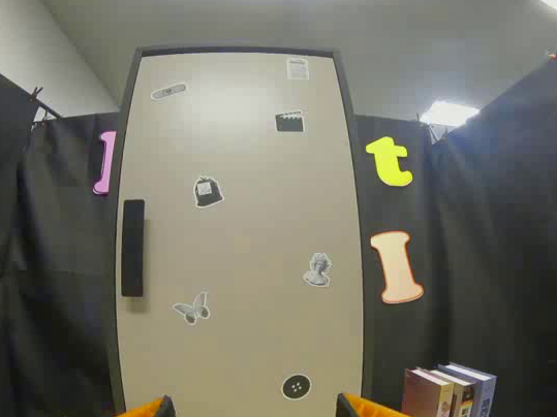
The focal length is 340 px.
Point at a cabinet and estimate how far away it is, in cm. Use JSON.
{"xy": [240, 265], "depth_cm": 44.5}
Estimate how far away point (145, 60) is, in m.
0.473
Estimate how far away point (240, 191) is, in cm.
45.7
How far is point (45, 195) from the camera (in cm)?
114.0
